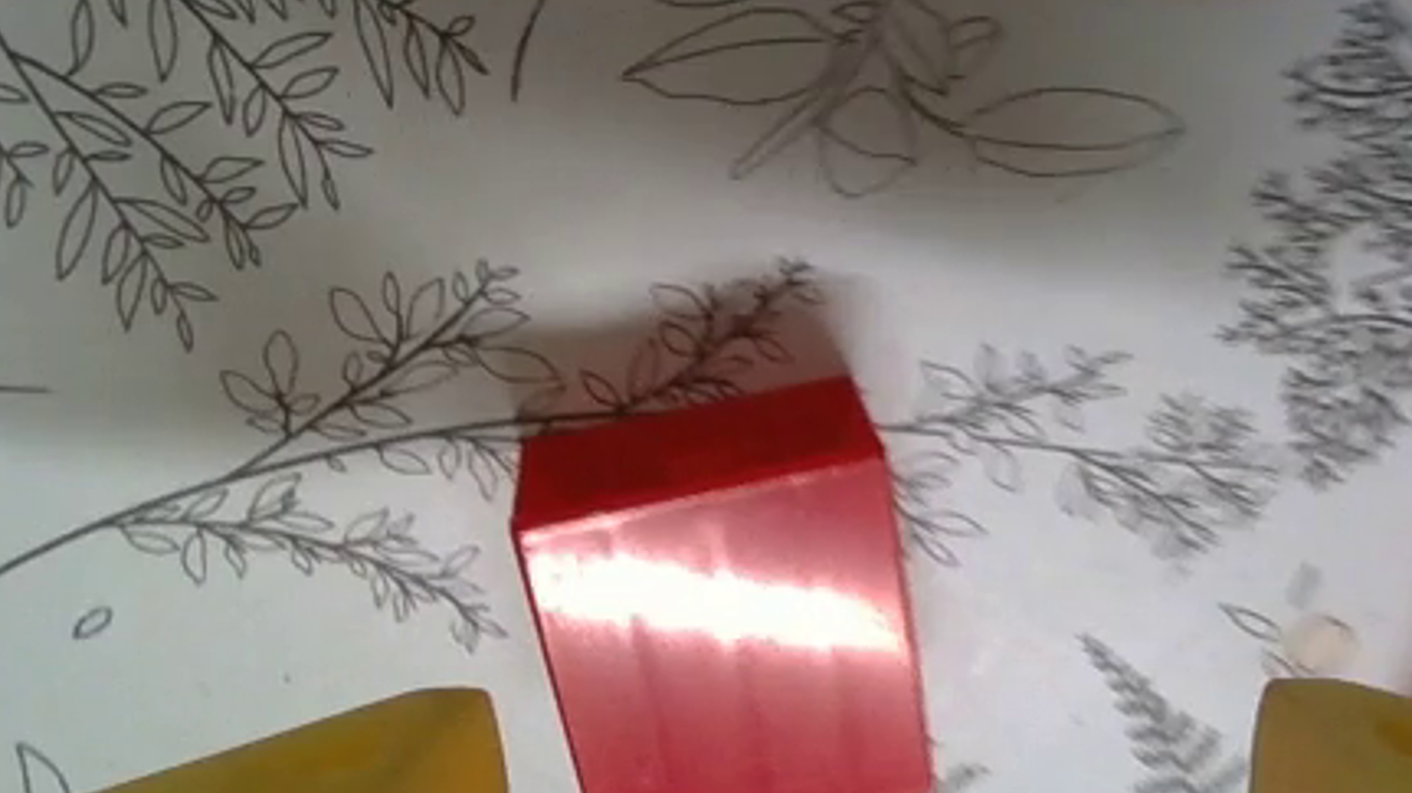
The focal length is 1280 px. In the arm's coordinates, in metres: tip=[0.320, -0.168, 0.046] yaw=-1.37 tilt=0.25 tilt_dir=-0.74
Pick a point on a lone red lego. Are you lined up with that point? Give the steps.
Lone red lego: pixel (728, 617)
Going straight down, the gripper lands at: (836, 608)
Gap right in the picture ≈ -0.009 m
Gap up in the picture ≈ 0.001 m
Picture right, in the arm's axes = (cos(yaw), sin(yaw)) = (cos(-1.37), sin(-1.37)) = (0.199, -0.980)
Picture up, in the arm's axes = (-sin(yaw), cos(yaw)) = (0.980, 0.199)
Move = gap right × picture right + gap up × picture up = -0.009 × (0.199, -0.980) + 0.001 × (0.980, 0.199) = (-0.001, 0.009) m
Goal = tip + move = (0.320, -0.168) + (-0.001, 0.009) = (0.319, -0.159) m
Distance to move = √((-0.001)² + 0.009²) = 0.009 m
Lined up (within 0.02 m)? 0.009 < 0.02, so yes
